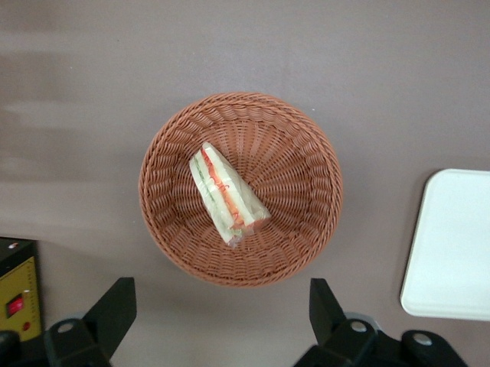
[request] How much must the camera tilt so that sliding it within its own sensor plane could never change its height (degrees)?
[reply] 14
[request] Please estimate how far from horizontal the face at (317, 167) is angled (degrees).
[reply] 64
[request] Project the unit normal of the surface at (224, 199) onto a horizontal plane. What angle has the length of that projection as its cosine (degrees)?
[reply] 48
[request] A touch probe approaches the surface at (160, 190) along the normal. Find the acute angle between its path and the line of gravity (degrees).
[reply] 60
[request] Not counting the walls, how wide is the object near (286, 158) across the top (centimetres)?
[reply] 27.4
